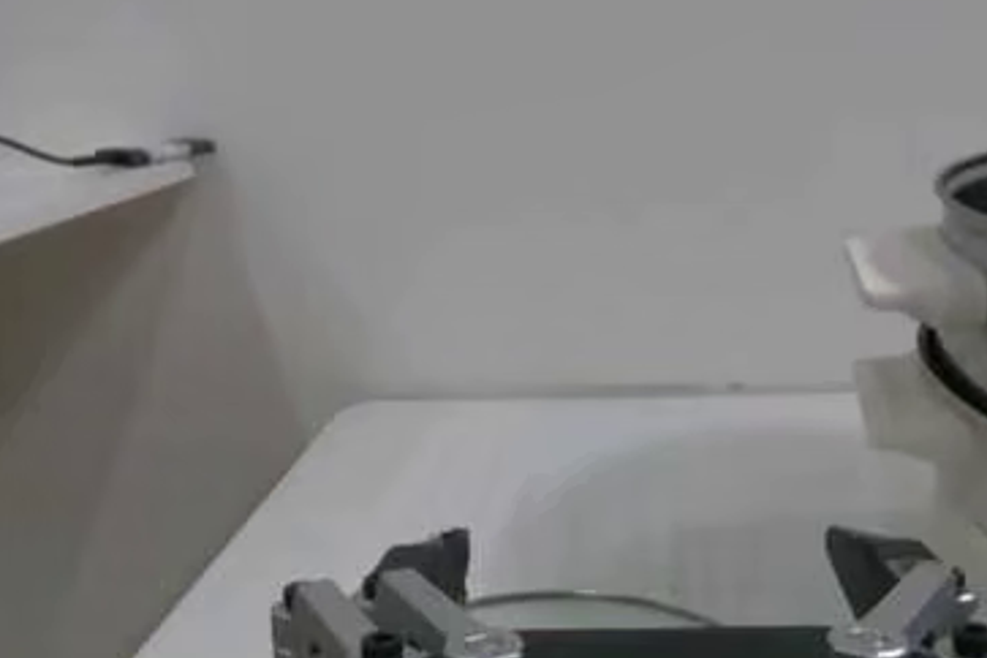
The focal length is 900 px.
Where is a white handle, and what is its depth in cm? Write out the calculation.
Position in the image: (917, 284)
Endpoints: (855, 277), (982, 277)
Size in the image = 982 - 855 = 127 px
Actual size ~ 4.8 cm
Distance from the camera = focal length * actual size / size in the image = 900 * 4.8 / 127 = 34.0 cm
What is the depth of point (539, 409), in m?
0.704
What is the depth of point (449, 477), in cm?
61.4
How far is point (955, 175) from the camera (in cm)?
40.1
